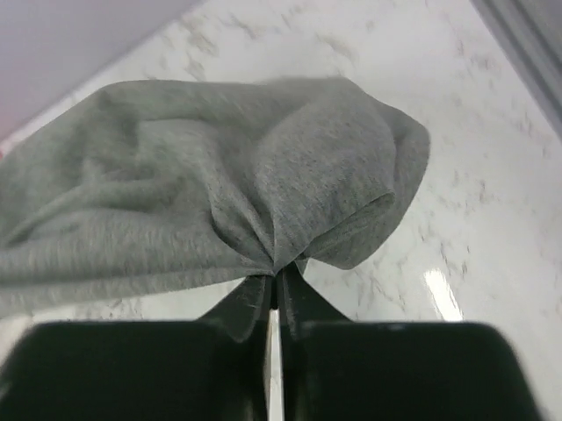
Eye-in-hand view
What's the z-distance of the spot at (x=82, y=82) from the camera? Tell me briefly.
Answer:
I'd say 62.3cm.
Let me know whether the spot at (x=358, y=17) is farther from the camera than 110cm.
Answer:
Nope
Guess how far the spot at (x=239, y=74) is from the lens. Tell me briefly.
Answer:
It's 51.1cm away.
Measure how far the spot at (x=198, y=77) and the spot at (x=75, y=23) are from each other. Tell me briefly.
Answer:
roughly 19.9cm
